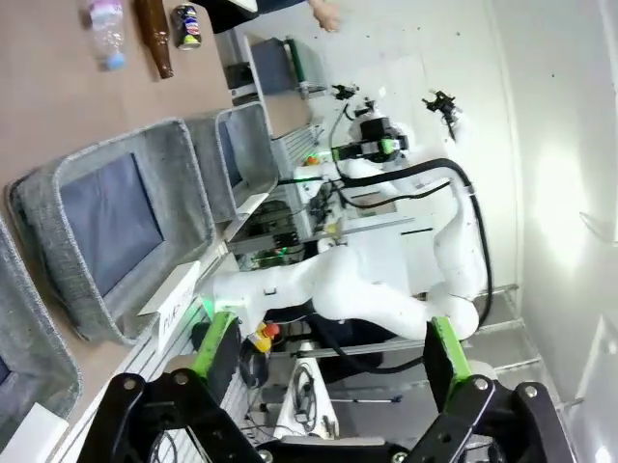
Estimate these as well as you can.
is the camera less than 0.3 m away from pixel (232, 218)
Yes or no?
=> No
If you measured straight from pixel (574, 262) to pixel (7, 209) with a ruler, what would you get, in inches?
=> 142.2 in
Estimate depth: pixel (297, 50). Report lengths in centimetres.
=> 174.9 cm
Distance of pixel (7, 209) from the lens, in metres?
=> 0.288 m
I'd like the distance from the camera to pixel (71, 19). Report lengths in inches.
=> 14.5 in
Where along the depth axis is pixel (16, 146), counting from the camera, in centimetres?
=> 30.1 cm
